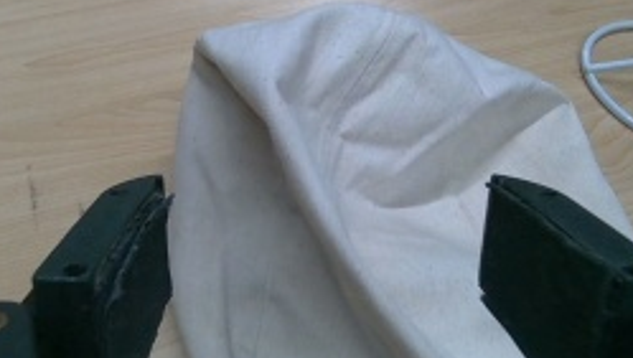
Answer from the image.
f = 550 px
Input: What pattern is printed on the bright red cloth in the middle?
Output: The cloth is off-white, not bright red, and no printed pattern is visible on it.
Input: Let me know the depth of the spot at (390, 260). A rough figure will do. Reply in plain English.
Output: 21 cm.
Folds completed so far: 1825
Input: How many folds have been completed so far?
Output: 1825 folds
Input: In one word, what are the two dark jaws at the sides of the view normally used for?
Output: Gripping
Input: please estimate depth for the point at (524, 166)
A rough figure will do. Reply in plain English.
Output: 27 cm.
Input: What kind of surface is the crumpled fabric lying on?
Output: A light wood-grain surface
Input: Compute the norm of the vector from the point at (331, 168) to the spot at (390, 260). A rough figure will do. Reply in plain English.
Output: Looks like 4 cm.
